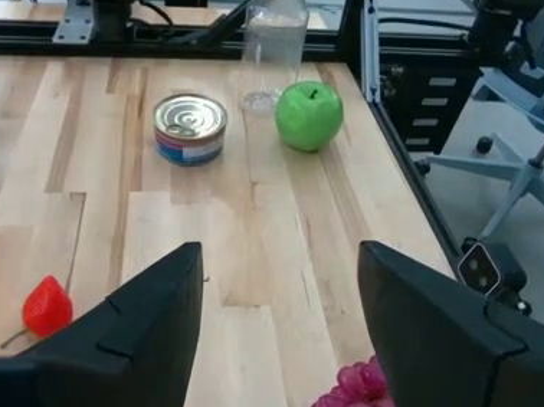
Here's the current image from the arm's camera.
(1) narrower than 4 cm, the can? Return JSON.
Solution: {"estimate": false}
